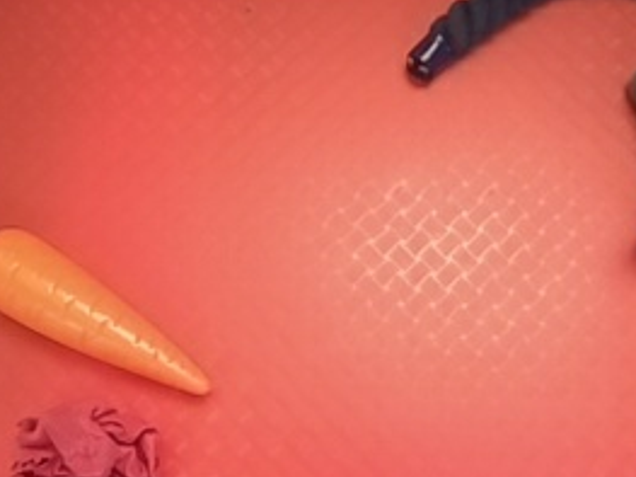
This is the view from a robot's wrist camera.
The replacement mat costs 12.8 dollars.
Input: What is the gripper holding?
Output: Nothing that can be seen
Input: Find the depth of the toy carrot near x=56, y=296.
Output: About 29.1 cm from the camera.
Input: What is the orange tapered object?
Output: It looks like a carrot, probably a toy one.
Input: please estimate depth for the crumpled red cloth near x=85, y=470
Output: Estimated at 26.8 cm.
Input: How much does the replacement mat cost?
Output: 12.8 dollars
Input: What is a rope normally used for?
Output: A rope is normally used for tying, pulling or securing things.
